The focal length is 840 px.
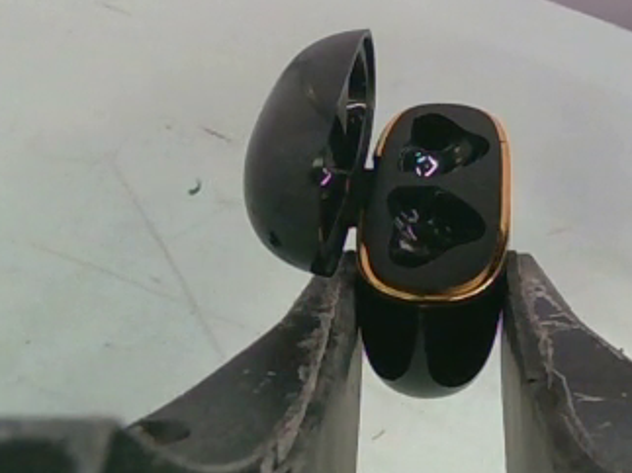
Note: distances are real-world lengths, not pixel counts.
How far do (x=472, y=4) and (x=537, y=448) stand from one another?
0.58 metres

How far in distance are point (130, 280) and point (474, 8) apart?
0.37m

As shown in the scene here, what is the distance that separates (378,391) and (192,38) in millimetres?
277

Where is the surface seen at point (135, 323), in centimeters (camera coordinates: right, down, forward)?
(-7.1, 3.4, 36.1)

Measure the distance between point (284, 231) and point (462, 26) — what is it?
513 millimetres

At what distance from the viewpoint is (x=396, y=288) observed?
0.12 meters

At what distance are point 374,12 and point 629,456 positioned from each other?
0.56 metres

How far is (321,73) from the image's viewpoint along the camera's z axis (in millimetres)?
129

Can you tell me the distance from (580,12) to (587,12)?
0.180 feet

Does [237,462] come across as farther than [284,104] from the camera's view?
No

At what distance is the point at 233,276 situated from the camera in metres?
0.39

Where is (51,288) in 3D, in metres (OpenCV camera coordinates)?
(-0.106, 0.020, 0.370)

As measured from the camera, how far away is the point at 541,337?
0.10 meters

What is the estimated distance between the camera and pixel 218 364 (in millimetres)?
352

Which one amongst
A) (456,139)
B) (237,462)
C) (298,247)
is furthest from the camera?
(456,139)

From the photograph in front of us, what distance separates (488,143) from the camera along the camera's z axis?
138 millimetres

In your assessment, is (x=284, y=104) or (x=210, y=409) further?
(x=284, y=104)

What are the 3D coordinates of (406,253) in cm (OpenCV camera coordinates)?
(1.4, 0.2, 12.4)

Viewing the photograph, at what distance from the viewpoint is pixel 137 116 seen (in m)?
0.46

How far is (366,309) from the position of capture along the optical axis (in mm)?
123

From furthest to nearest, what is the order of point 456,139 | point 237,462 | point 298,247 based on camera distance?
point 456,139 > point 298,247 > point 237,462

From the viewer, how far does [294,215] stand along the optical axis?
11.9 centimetres
